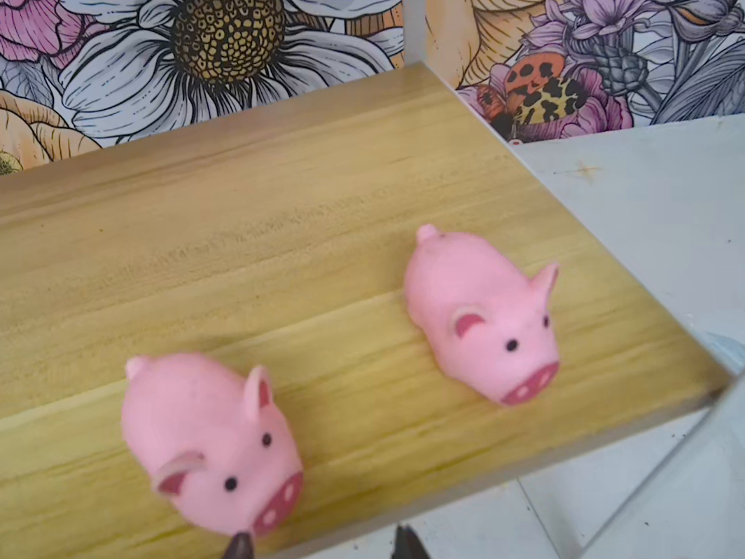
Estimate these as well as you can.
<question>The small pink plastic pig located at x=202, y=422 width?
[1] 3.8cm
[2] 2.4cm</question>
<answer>[1] 3.8cm</answer>
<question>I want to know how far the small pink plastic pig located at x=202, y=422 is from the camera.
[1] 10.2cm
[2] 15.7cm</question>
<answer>[1] 10.2cm</answer>
